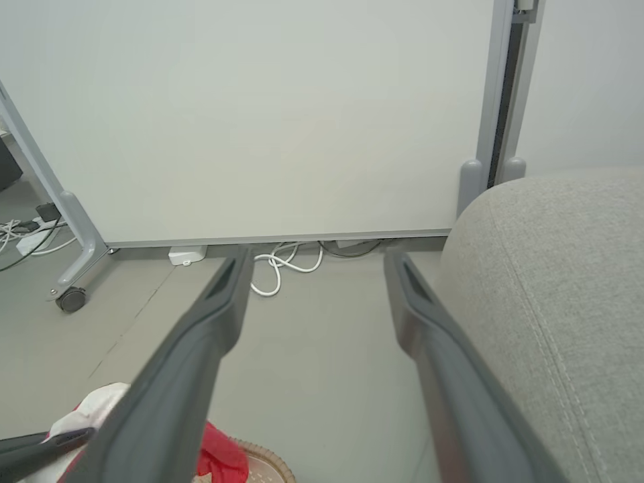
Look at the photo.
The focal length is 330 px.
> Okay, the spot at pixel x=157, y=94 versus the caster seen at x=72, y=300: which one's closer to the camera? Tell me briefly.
the spot at pixel x=157, y=94
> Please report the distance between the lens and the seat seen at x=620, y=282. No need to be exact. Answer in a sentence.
It's roughly 21 centimetres from the lens.
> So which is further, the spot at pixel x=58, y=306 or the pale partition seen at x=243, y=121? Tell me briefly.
Farther: the spot at pixel x=58, y=306
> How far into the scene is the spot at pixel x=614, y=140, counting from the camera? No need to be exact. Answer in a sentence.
It's roughly 57 centimetres from the lens.
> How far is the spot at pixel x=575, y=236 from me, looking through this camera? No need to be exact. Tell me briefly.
Roughly 25 centimetres from the viewpoint.
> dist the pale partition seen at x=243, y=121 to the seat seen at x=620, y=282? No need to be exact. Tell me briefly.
Approximately 62 centimetres.
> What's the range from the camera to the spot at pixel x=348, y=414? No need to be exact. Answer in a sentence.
It's 52 centimetres away.
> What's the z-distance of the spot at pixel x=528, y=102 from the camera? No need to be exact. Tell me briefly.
Somewhere near 56 centimetres.
